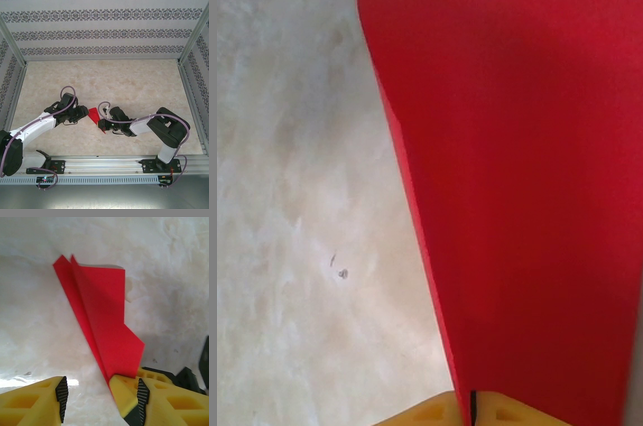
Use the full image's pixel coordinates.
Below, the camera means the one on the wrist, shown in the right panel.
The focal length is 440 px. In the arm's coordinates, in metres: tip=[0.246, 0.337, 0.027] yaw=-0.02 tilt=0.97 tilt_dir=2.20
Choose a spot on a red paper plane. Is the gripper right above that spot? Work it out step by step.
Red paper plane: at (537, 200)
Spot straight below the gripper: (519, 409)
Gap right in the image: about 0.012 m
Gap up in the image: about 0.048 m
Image right, in the arm's axes = (cos(yaw), sin(yaw)) = (cos(-0.02), sin(-0.02)) = (1.000, -0.020)
Image up, in the arm's axes = (-sin(yaw), cos(yaw)) = (0.020, 1.000)
Move = gap right * image right + gap up * image up = 0.012 * (1.000, -0.020) + 0.048 * (0.020, 1.000) = (0.013, 0.048) m
New position = tip + move = (0.246, 0.337) + (0.013, 0.048) = (0.259, 0.385) m
Length of the move = sqrt(0.013^2 + 0.048^2) = 0.050 m
Lined up (within 0.02 m)? 0.050 >= 0.02, so no
